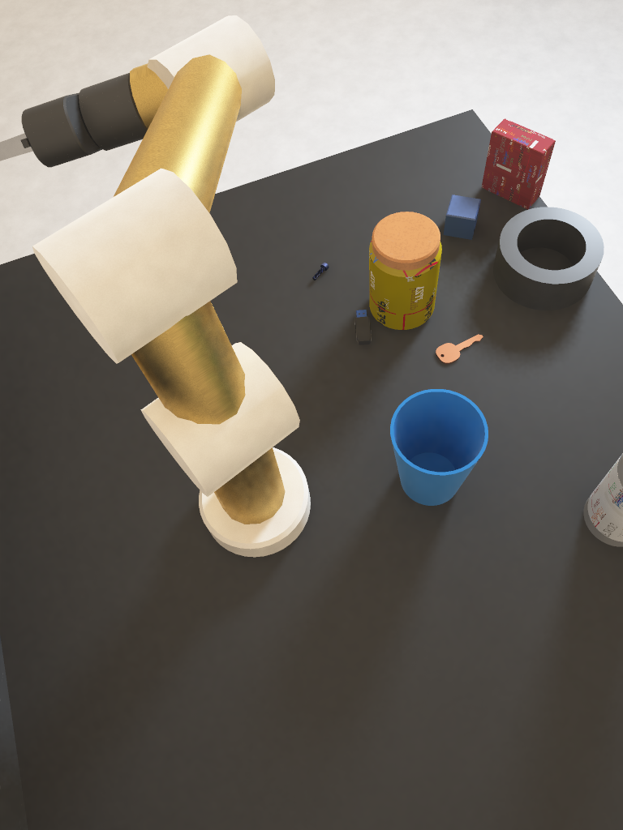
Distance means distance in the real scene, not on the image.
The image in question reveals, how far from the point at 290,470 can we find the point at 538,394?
0.283 metres

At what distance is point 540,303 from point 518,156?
0.183 meters

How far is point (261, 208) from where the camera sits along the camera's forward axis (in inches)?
35.36

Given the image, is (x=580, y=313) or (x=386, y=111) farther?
(x=386, y=111)

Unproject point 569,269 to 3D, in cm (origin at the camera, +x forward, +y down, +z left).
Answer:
(75.2, -16.1, -28.6)

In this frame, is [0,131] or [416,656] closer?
[416,656]

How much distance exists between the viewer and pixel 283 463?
68.2 centimetres

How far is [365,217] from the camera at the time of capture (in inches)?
34.50

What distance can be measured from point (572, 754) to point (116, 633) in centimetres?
42.1

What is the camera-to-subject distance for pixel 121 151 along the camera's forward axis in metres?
2.127

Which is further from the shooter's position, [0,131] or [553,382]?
[0,131]

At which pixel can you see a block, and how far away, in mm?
(461,216), 817 mm

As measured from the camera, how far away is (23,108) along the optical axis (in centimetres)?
226.5

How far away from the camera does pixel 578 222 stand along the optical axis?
78.3 cm

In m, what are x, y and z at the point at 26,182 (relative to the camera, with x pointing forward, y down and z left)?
(2.092, -0.715, 0.878)

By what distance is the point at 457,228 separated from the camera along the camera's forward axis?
0.834 m

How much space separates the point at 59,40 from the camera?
95.70 inches

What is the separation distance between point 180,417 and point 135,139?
34.4 centimetres
